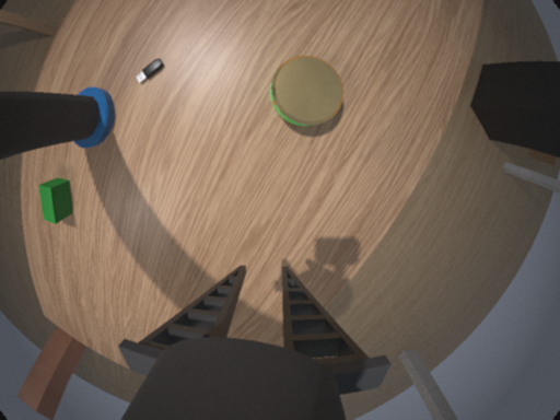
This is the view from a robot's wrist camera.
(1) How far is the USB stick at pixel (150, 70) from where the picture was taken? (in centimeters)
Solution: 19.7 centimeters.
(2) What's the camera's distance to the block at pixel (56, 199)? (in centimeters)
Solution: 20.5 centimeters.
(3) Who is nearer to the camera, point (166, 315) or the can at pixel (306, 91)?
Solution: The can at pixel (306, 91).
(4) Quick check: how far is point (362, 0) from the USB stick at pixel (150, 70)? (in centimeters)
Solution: 31.8 centimeters.
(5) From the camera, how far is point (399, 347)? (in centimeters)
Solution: 164.5 centimeters.
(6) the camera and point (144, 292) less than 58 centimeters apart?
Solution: Yep.
